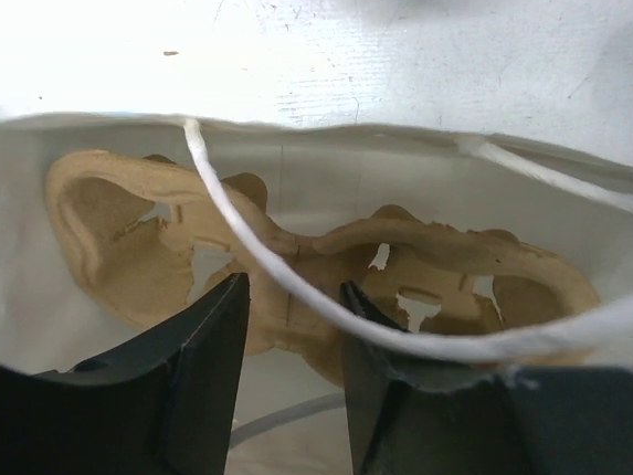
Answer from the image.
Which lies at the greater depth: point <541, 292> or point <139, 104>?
point <139, 104>
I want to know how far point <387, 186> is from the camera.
approx. 375 millimetres
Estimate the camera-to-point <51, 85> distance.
approx. 357 millimetres
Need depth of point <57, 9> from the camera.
approx. 340 millimetres
